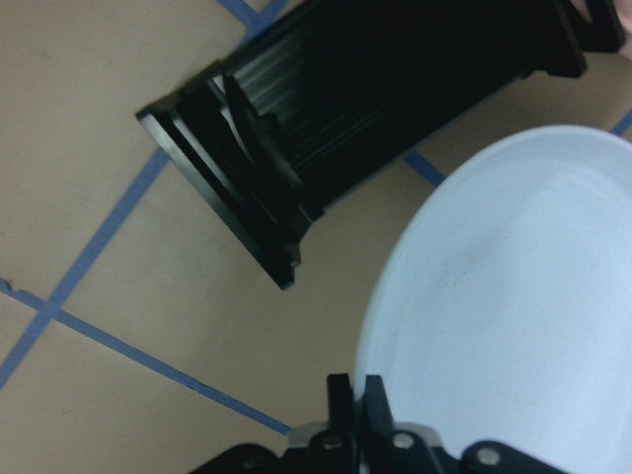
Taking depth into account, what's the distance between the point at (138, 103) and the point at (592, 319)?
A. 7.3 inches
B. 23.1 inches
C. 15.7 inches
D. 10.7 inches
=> D
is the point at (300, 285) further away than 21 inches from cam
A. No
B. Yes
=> A
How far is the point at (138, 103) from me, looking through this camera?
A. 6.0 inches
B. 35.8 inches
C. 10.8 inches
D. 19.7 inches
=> C
